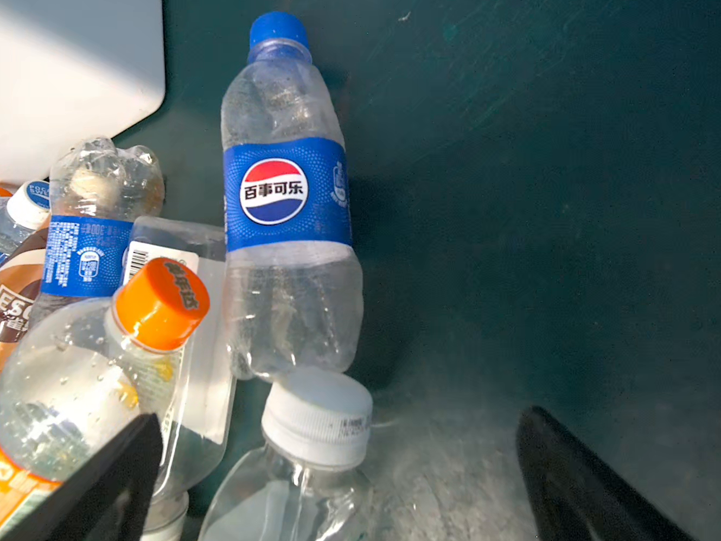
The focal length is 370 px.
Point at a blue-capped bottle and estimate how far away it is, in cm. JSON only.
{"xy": [294, 269], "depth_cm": 13.6}
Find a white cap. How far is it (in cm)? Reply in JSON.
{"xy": [320, 405], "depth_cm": 12.5}
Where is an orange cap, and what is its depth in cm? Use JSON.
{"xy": [160, 304], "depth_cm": 13.0}
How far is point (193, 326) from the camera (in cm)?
13.9
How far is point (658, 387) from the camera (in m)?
0.119
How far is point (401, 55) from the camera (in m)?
0.184
